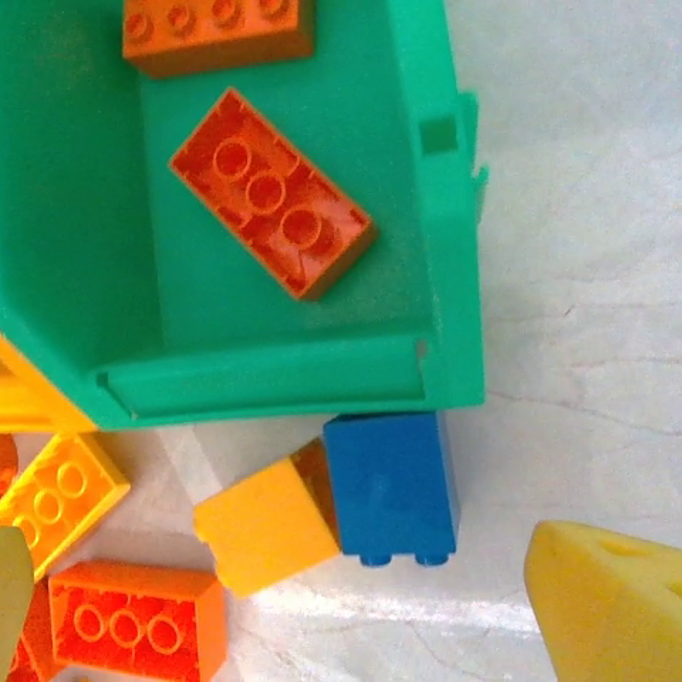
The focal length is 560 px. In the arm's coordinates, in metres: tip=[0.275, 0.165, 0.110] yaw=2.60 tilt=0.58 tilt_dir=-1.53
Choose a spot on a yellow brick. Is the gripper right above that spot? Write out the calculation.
Yellow brick: pixel (267, 526)
Spot straight below the gripper: (358, 471)
Gap right in the image ~ -0.027 m
Gap up in the image ~ -0.019 m
Image right, in the arm's axes = (cos(yaw), sin(yaw)) = (cos(2.60), sin(2.60)) = (-0.857, 0.516)
Image up, in the arm's axes = (-sin(yaw), cos(yaw)) = (-0.516, -0.857)
Move = gap right * image right + gap up * image up = -0.027 * (-0.857, 0.516) + (-0.019) * (-0.516, -0.857) = (0.033, 0.002) m
Target = tip + move = (0.275, 0.165) + (0.033, 0.002) = (0.308, 0.167) m
Distance to move = sqrt(0.033**2 + 0.002**2) = 0.033 m
Lined up (within 0.02 m)? 0.033 >= 0.02, so no
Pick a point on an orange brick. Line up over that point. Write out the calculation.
Orange brick: pixel (139, 618)
Spot straight below the gripper: (358, 471)
Gap right in the image ~ -0.081 m
Gap up in the image ~ -0.061 m
Image right, in the arm's axes = (cos(yaw), sin(yaw)) = (cos(2.60), sin(2.60)) = (-0.857, 0.516)
Image up, in the arm's axes = (-sin(yaw), cos(yaw)) = (-0.516, -0.857)
Move = gap right * image right + gap up * image up = -0.081 * (-0.857, 0.516) + (-0.061) * (-0.516, -0.857) = (0.101, 0.010) m
Target = tip + move = (0.275, 0.165) + (0.101, 0.010) = (0.376, 0.175) m
Distance to move = sqrt(0.101**2 + 0.010**2) = 0.101 m
Lined up to begin with (within 0.02 m)? 0.101 >= 0.02, so no
